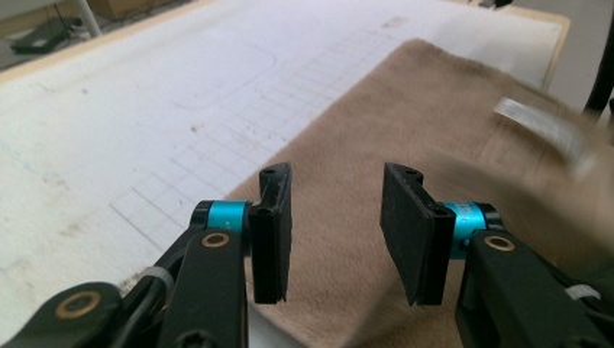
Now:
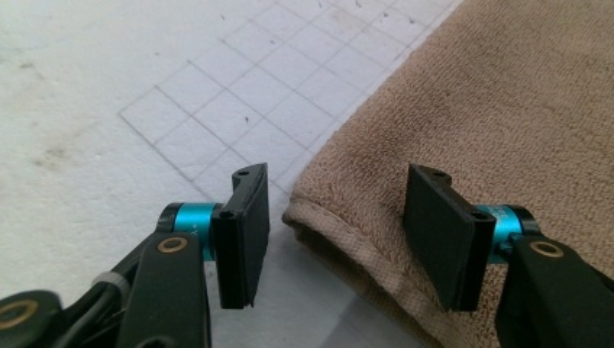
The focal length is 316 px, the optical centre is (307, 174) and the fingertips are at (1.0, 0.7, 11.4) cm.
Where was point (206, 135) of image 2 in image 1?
[157, 212]
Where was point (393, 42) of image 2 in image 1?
[271, 153]
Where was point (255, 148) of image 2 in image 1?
[183, 217]
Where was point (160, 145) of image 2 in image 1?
[131, 219]
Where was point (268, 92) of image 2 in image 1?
[194, 186]
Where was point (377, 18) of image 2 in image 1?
[263, 140]
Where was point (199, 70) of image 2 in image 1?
[157, 177]
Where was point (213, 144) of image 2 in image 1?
[160, 216]
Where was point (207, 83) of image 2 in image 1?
[161, 184]
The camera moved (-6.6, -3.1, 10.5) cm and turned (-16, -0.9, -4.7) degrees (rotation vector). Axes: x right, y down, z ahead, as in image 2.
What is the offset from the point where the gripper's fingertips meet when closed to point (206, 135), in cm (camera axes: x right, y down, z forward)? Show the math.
Same point in image 1: (157, 212)
Lens distortion: small
Corrected for the turn = (157, 212) rotated by (16, 0.9, 4.7) degrees = (162, 111)
Disparity in x = 162 - 206 = -44 px
Pixels from centre = 162 - 307 = -145 px
Depth = (focal length * move right - pixels from centre * move ahead) / disparity = (316 * (-6.6) - (-145) * 10.5) / (-44) = (-2085.6 - (-1522.5)) / (-44) = -563.1 / (-44) = 12.8 cm
Right of the camera = (x - centre x) * depth / focal length = (206 - 307) * 12.8 / 316 = -4.1 cm
Down from the camera = (y - centre y) * depth / focal length = (135 - 174) * 12.8 / 316 = -1.6 cm
From the fingertips = (right, down, depth) - fingertips = (-4.1, -1.6, 12.8) - (1.0, 0.7, 11.4) = (-5.1, -2.3, 1.4) cm
Between the fingers? no
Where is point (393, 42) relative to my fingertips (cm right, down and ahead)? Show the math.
Same point in image 1: (271, 153)
Lens distortion: small
Corrected for the turn = (271, 153) rotated by (16, 0.9, 4.7) degrees = (280, 57)
Disparity in x = 280 - 393 = -113 px
Pixels from centre = 280 - 307 = -27 px
Depth = (focal length * move right - pixels from centre * move ahead) / disparity = (316 * (-6.6) - (-27) * 10.5) / (-113) = (-2085.6 - (-283.5)) / (-113) = -1802.1 / (-113) = 15.9 cm
Right of the camera = (x - centre x) * depth / focal length = (393 - 307) * 15.9 / 316 = 4.3 cm
Down from the camera = (y - centre y) * depth / focal length = (42 - 174) * 15.9 / 316 = -6.6 cm
From the fingertips = (right, down, depth) - fingertips = (4.3, -6.6, 15.9) - (1.0, 0.7, 11.4) = (3.3, -7.3, 4.5) cm
Between the fingers? no
